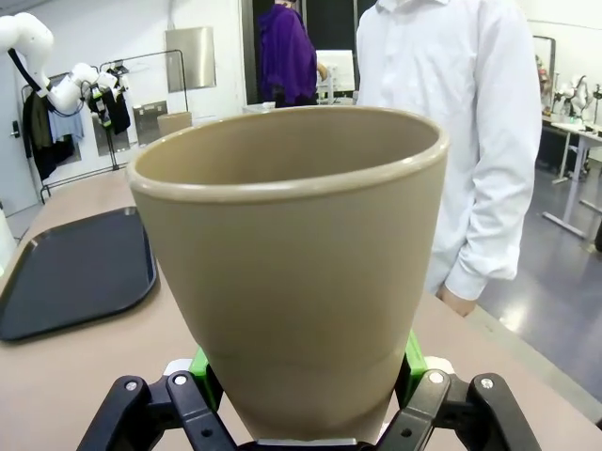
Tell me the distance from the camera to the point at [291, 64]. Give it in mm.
2008
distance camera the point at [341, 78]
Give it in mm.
2873
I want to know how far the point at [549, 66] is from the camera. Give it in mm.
4242
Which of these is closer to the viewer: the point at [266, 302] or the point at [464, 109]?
point at [266, 302]
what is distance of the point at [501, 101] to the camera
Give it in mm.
444
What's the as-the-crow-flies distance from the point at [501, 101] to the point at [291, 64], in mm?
1844
